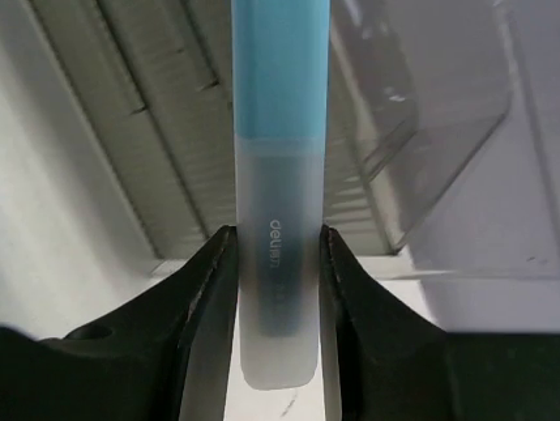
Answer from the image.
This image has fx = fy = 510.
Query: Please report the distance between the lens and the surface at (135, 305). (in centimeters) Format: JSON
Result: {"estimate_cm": 9.1}
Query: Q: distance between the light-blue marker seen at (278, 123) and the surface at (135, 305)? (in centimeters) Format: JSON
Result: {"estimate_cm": 5.6}
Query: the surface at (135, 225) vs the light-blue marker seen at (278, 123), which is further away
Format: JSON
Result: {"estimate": "surface at (135, 225)"}
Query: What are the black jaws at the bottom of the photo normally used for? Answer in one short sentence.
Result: They are used for gripping and holding objects.
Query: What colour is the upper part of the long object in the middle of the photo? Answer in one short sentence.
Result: The upper part is light blue.
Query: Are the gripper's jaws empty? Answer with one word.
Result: No
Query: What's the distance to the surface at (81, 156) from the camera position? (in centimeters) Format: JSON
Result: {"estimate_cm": 27.6}
